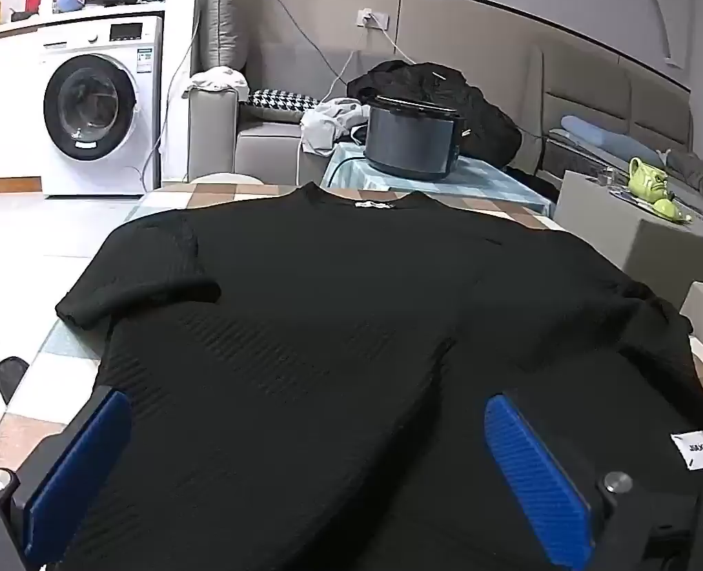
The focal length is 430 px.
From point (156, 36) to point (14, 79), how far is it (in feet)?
3.365

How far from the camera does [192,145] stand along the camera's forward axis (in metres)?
1.738

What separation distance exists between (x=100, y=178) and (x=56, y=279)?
0.935 meters

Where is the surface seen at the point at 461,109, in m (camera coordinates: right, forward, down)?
(0.576, 1.971, -0.880)

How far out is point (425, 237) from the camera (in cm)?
67.4

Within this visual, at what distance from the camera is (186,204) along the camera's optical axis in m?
0.727

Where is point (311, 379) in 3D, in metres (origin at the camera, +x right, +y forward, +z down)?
(-0.033, 0.356, 0.080)

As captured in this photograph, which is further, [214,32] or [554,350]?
[214,32]

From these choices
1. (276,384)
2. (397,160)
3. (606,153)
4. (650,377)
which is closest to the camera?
(276,384)

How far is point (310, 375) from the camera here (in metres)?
0.359

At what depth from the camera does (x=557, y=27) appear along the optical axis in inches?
109.05

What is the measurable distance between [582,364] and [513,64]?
319.4cm

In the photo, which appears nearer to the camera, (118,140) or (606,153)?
(118,140)

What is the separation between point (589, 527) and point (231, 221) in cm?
62.3

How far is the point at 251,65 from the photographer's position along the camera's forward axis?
2499 mm

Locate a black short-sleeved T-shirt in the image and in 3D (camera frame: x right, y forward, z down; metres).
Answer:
(331, 331), at (-0.019, 0.420, 0.046)

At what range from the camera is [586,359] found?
0.458 m

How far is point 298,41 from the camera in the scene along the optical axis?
254.5 cm
